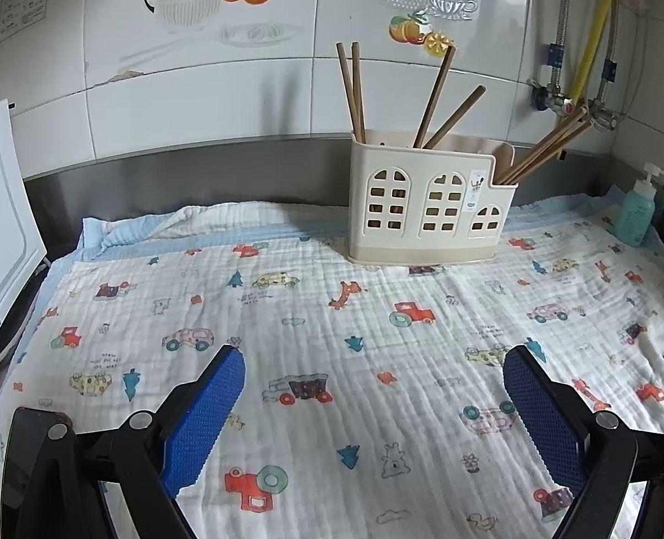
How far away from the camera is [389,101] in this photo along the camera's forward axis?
430 millimetres

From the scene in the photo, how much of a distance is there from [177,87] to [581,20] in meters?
0.673

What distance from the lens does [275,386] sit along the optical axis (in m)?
0.258

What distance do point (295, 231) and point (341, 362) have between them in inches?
8.39

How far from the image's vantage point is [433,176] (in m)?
0.322

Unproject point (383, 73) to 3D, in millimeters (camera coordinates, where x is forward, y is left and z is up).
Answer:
(403, -65, 267)

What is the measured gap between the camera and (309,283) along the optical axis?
361mm

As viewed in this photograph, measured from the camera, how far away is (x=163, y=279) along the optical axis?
1.174 feet

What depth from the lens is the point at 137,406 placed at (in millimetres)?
230

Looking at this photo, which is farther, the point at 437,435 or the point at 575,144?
the point at 575,144

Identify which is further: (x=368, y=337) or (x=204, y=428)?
(x=368, y=337)

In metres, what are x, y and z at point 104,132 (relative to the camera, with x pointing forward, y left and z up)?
(0.374, 0.333, 0.187)

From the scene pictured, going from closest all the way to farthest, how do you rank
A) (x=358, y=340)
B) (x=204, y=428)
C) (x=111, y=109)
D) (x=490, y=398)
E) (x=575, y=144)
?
(x=204, y=428), (x=490, y=398), (x=358, y=340), (x=111, y=109), (x=575, y=144)

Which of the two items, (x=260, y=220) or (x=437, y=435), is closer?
(x=437, y=435)

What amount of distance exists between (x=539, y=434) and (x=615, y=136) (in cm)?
78.0

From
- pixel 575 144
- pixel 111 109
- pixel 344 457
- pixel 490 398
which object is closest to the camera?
pixel 344 457

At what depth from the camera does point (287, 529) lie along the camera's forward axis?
0.545ft

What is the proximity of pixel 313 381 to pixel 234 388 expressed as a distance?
16.1 centimetres

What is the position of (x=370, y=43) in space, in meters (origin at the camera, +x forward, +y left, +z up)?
(0.375, -0.042, 0.299)

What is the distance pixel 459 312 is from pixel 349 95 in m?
0.255

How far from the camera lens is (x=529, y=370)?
89mm

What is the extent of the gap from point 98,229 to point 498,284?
0.544m

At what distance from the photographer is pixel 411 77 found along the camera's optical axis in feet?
1.348
